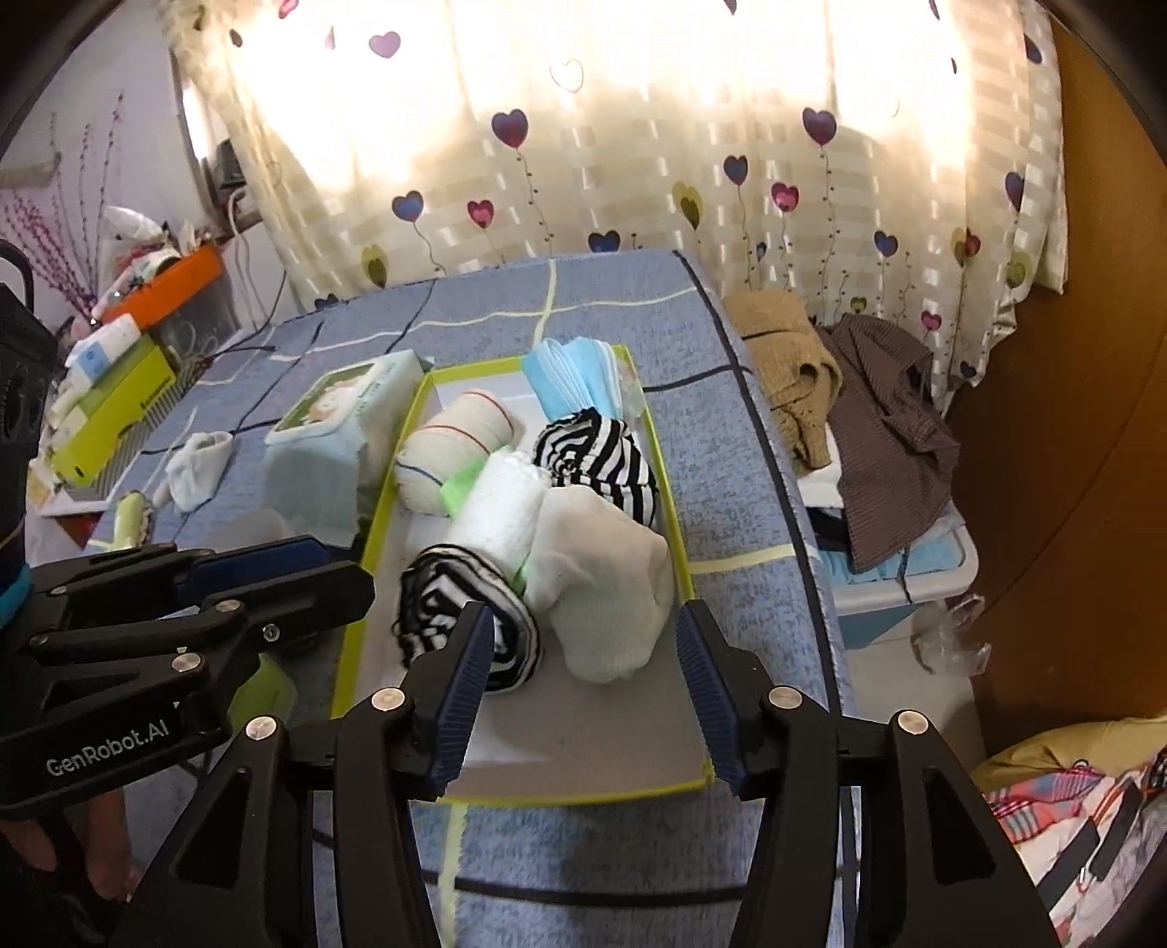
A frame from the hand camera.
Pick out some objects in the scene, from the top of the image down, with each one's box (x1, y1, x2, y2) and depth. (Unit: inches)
1. brown sweater: [724, 288, 842, 476]; 17.5 in
2. blue face mask: [522, 338, 622, 421]; 10.0 in
3. yellow-green box: [332, 357, 712, 805]; 6.7 in
4. black striped rolled sock: [534, 408, 658, 527]; 8.6 in
5. white sock: [524, 485, 674, 683]; 6.6 in
6. black striped rolled sock: [393, 545, 541, 692]; 6.5 in

